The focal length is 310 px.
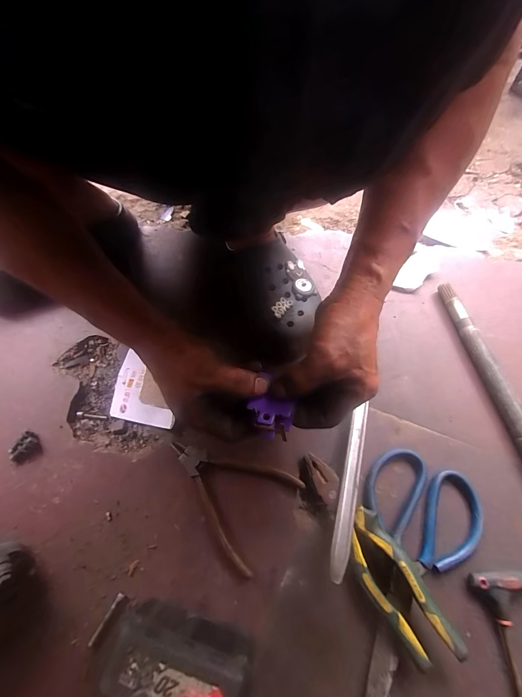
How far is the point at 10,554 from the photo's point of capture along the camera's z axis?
294mm

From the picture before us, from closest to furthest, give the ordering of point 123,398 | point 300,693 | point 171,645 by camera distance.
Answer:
point 171,645, point 300,693, point 123,398

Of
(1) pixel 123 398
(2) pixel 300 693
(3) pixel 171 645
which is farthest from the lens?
(1) pixel 123 398

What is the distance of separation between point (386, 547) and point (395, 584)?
3.8cm

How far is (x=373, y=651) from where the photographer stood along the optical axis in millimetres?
286

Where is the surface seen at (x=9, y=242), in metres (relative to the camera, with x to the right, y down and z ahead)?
(-0.217, -0.091, 0.267)

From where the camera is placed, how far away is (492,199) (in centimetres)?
66.4

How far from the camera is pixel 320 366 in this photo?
241mm

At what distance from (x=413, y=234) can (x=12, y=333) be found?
0.512m

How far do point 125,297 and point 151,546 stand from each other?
26.0 centimetres

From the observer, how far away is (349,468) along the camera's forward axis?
338mm

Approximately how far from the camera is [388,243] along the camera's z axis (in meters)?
0.250

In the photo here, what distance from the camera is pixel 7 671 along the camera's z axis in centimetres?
29.0

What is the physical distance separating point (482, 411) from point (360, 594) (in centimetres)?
25.6

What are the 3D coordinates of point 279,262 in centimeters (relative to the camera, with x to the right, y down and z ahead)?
(2.4, -11.0, 39.7)

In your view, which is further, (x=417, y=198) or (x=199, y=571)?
(x=199, y=571)

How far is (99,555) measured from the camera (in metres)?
0.323

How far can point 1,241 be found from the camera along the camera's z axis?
265mm

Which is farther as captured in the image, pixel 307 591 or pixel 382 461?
pixel 382 461

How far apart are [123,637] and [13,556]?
0.140 m

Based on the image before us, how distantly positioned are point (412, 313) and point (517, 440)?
198 mm

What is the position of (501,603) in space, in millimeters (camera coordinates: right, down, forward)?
(229, 243, 295)
